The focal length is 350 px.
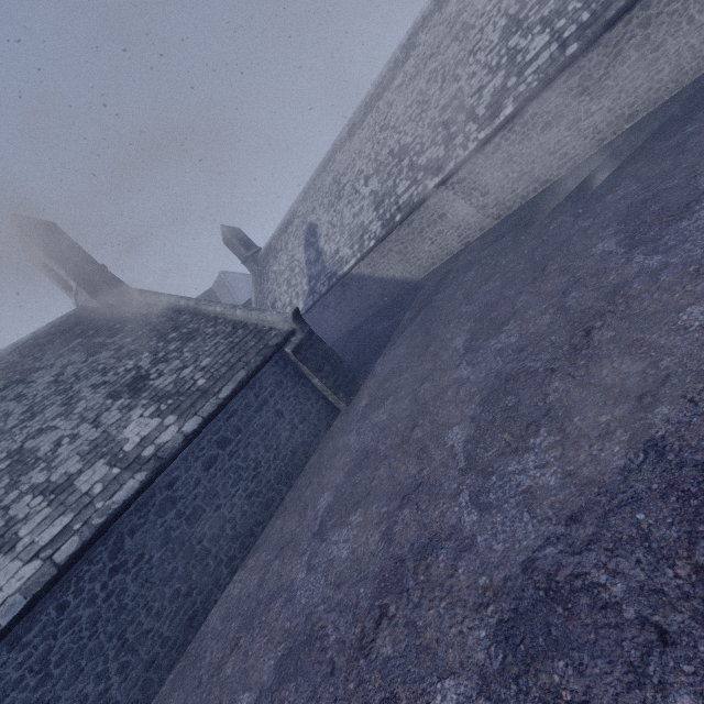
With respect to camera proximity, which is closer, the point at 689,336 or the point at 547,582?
the point at 547,582

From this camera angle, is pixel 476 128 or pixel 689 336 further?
pixel 476 128

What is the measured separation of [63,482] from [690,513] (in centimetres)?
1016

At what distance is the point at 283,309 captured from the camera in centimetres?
2617

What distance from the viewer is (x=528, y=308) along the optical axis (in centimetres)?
706

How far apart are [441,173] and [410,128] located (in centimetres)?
384

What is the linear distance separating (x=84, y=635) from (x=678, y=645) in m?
8.45

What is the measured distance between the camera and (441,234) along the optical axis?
1616cm

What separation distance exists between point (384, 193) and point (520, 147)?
258 inches

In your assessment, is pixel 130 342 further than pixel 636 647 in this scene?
Yes

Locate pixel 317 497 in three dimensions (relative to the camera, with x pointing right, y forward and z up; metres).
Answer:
(-0.76, 7.68, -3.18)

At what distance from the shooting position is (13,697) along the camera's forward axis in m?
5.52

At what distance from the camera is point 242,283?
1532 inches

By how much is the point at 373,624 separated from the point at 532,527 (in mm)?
2163

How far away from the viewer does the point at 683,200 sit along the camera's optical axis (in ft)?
19.3

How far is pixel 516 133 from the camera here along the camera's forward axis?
41.4ft

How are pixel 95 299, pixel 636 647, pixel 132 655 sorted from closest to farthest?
pixel 636 647, pixel 132 655, pixel 95 299

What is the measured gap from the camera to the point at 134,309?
42.7 feet

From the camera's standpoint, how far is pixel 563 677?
8.25 ft

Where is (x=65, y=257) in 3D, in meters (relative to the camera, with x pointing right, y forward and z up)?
(-11.66, 14.32, 3.83)

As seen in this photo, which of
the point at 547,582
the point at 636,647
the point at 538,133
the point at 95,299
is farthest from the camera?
the point at 95,299

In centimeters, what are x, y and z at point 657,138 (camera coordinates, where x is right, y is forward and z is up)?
(763, 880, 535)

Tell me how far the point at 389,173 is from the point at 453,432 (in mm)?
15466
